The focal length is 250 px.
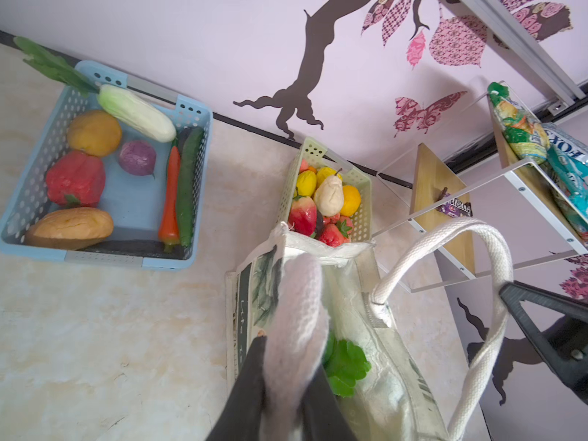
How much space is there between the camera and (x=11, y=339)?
27.7cm

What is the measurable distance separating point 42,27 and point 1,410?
54.5cm

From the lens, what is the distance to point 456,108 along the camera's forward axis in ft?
2.23

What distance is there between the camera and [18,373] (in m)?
0.27

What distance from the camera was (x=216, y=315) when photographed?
410mm

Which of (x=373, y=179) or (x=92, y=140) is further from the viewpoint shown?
(x=373, y=179)

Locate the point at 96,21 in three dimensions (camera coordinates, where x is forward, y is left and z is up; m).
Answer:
(0.399, 0.350, 0.328)

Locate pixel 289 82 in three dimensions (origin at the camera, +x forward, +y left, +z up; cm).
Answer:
(55.4, 1.3, 29.7)

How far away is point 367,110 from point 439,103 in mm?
187

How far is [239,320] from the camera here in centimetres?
35.0

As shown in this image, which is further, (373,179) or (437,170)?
(373,179)

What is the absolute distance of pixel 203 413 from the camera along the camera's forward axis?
35.5 cm

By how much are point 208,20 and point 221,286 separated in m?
0.45

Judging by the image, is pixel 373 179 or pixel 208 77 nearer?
pixel 208 77

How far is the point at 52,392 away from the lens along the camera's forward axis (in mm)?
282

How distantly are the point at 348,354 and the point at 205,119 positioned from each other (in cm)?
43.9

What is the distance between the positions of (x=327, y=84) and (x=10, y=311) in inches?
25.70

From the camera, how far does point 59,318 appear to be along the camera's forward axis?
1.001 ft

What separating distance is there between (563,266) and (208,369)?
32.33 inches

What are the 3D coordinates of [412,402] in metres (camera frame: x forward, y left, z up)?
(0.289, -0.129, -0.187)

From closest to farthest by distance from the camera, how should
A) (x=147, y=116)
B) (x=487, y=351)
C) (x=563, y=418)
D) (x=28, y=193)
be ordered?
(x=487, y=351), (x=28, y=193), (x=147, y=116), (x=563, y=418)

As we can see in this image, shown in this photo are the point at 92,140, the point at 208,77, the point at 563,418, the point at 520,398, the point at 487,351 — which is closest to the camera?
the point at 487,351

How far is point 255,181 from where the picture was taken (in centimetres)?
55.3
